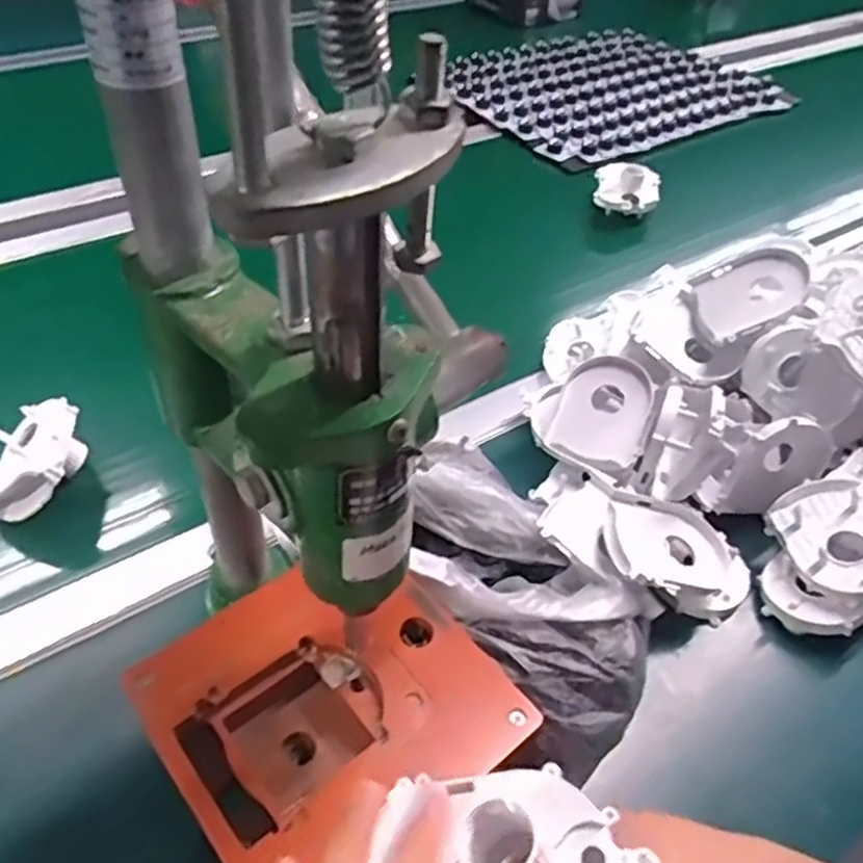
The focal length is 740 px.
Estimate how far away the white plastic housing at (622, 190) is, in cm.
84.8
